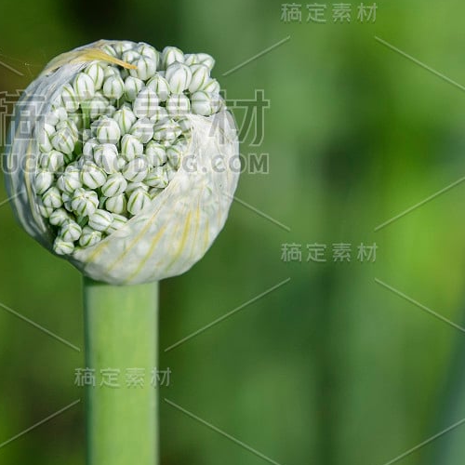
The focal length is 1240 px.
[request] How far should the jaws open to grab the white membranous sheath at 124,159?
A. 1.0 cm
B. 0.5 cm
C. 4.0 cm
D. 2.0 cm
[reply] C. 4.0 cm
